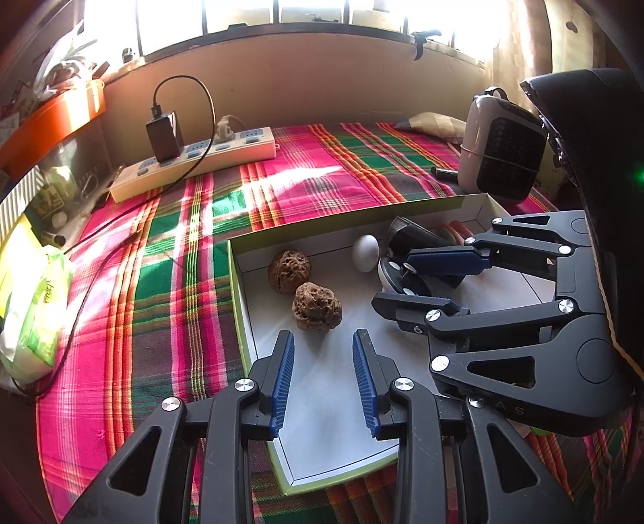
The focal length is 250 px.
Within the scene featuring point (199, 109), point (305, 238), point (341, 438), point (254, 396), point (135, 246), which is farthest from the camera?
point (199, 109)

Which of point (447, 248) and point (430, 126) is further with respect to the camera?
point (430, 126)

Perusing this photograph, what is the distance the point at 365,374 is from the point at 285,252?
9.6 cm

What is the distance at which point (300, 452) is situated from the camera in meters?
0.104

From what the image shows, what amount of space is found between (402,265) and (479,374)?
92 millimetres

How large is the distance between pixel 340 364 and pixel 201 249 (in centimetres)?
14.7

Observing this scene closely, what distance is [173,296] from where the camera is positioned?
164mm

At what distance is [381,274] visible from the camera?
0.150 meters

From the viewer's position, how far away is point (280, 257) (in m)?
0.155

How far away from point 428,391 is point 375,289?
0.101 meters

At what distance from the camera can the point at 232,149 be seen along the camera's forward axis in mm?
277

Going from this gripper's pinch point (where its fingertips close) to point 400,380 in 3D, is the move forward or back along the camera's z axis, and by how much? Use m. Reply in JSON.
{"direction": "back", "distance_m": 0.052}

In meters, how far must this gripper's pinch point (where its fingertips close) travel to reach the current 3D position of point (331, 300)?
0.021

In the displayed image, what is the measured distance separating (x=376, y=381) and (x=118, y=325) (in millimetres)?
190

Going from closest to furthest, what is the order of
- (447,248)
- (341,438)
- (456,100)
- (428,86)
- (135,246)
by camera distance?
(341,438) → (447,248) → (135,246) → (428,86) → (456,100)

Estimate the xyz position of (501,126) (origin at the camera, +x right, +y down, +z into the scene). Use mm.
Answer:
(191, -156, 176)

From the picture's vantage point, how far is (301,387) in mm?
126

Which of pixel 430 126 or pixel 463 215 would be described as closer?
pixel 463 215

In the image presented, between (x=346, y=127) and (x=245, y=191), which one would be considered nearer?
(x=245, y=191)

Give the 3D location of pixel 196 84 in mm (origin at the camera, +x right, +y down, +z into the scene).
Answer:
(-240, -360, 325)

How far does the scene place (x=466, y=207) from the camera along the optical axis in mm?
204

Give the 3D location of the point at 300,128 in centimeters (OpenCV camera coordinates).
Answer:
(-3.8, -25.7, 38.4)

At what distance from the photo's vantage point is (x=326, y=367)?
0.134 m

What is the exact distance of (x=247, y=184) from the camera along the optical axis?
25.5 centimetres

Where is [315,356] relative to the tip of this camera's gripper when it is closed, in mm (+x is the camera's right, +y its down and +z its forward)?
(-4, 13, 8)

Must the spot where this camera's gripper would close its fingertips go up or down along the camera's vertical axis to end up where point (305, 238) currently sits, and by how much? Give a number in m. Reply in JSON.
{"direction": "up", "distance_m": 0.060}

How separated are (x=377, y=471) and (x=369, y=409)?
0.201 ft
